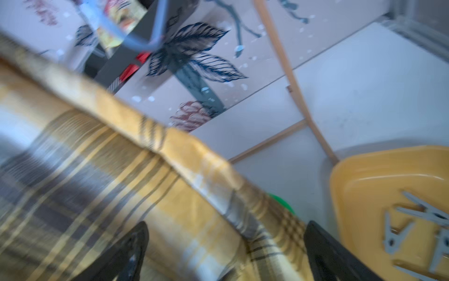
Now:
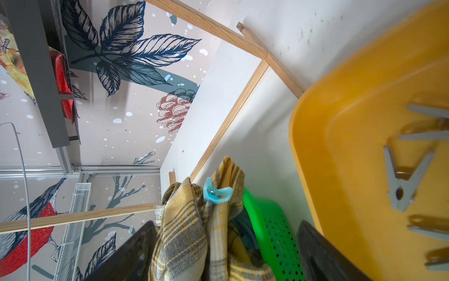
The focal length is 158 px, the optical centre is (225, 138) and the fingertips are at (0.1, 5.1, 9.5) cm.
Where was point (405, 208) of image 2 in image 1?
[393, 253]
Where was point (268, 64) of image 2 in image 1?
[307, 124]
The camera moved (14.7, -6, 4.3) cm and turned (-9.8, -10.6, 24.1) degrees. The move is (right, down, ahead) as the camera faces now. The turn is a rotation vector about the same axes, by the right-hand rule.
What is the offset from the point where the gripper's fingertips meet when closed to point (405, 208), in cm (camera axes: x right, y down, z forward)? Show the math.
Match in image 1: (393, 253)
Lens distortion: small
Corrected for the turn = (393, 253) rotated by (9.8, 10.6, -24.1) degrees = (490, 145)
Disparity in x = 490 - 405 = 85 px
Pixels from centre = 490 - 225 = 265 px
Depth = (focal length · move right - pixels from centre · move ahead) / disparity = (158 · 14.7 - 265 · 4.3) / 85 = (2322.6 - 1139.5) / 85 = 1183.1 / 85 = 13.9 cm
Right of the camera ≈ 16.0 cm
Down from the camera ≈ 5.8 cm
Offset = (right, down, depth) - fingertips = (16.0, 5.8, 13.9) - (0.1, 5.1, 9.5) = (15.9, 0.7, 4.4) cm
Would closing now pinch that exact spot? no
